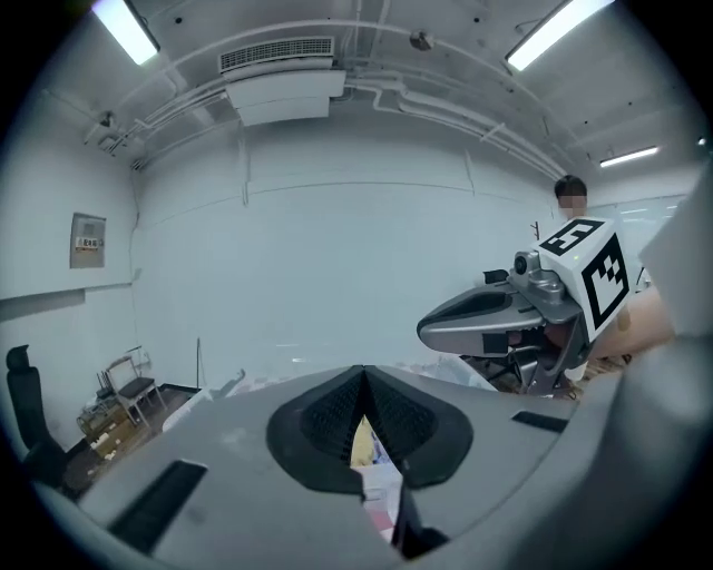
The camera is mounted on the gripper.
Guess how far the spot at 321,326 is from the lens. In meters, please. around 1.58 meters
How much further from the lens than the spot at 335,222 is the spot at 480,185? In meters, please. around 0.23 meters
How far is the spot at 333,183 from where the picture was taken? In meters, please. around 1.49 meters
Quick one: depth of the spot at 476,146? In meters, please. around 1.70 meters
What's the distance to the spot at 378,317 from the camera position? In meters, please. around 1.66 meters
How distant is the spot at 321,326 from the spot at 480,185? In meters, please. around 2.63 meters
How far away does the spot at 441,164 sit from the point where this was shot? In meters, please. around 1.65 meters
